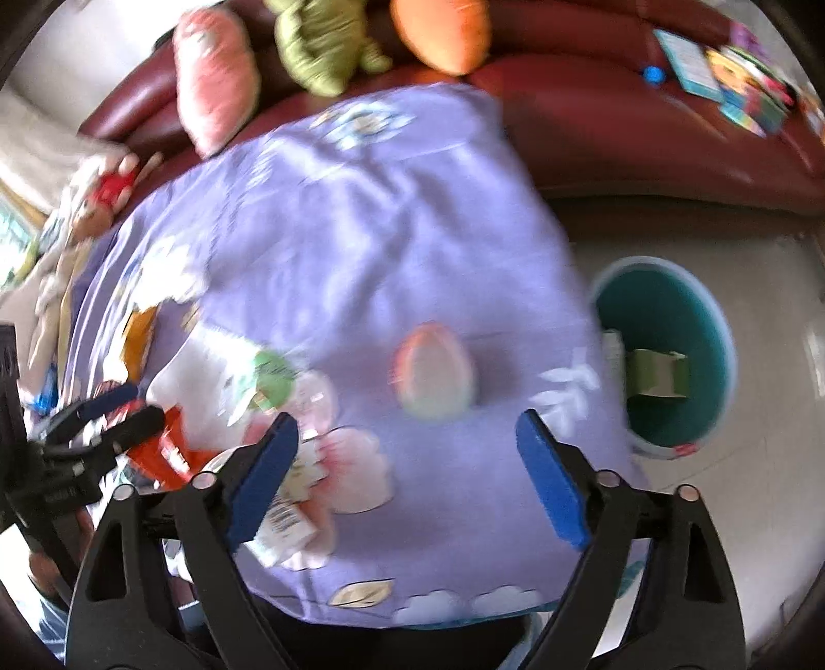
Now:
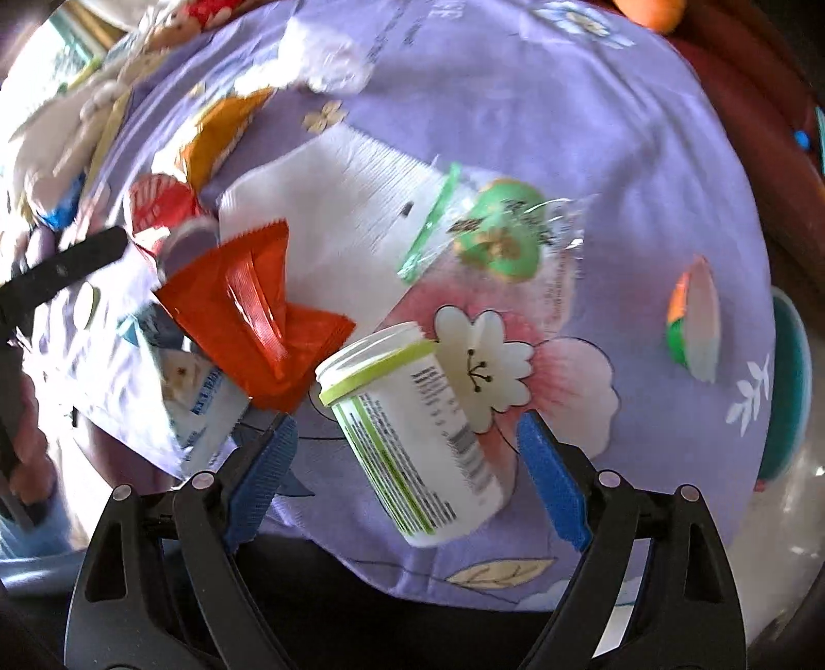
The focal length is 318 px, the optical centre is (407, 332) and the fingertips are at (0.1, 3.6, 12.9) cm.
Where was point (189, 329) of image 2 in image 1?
[148, 472]
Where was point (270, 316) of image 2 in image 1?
[182, 459]
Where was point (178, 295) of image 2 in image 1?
[138, 455]
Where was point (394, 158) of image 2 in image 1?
[230, 340]
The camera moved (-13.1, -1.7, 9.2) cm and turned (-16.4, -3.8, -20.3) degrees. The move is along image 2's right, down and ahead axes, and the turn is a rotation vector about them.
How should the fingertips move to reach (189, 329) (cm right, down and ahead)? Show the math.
Match in image 1: (148, 472)
Lens distortion: too large to triangulate
Depth ≈ 13.9 cm
Right of the camera ≈ -11.6 cm
Down from the camera ≈ -0.2 cm
Offset = (right, down, depth) - fingertips = (-11.6, -0.2, 13.9) - (0.1, 3.6, 12.9) = (-11.7, -3.8, 1.0) cm
Between the fingers? no
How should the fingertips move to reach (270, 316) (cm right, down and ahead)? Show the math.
Match in image 1: (182, 459)
Lens distortion: too large to triangulate
Depth ≈ 14.7 cm
Right of the camera ≈ -6.8 cm
Down from the camera ≈ -0.8 cm
Offset = (right, down, depth) - fingertips = (-6.8, -0.8, 14.7) - (0.1, 3.6, 12.9) = (-6.9, -4.4, 1.8) cm
Between the fingers? no
